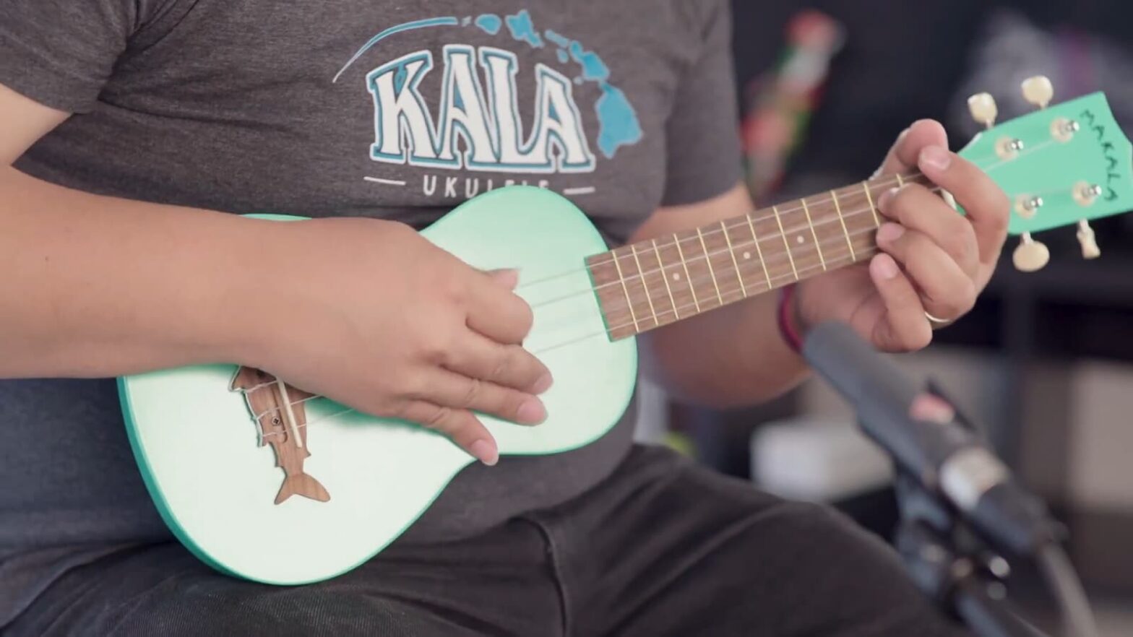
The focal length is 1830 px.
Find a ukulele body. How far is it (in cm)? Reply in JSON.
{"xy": [364, 450], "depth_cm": 105.4}
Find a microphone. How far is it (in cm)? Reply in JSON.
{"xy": [929, 441], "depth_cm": 86.5}
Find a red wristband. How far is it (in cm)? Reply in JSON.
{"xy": [789, 320], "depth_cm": 124.0}
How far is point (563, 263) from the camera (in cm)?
110.7
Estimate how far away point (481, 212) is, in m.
1.093
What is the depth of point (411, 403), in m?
1.020
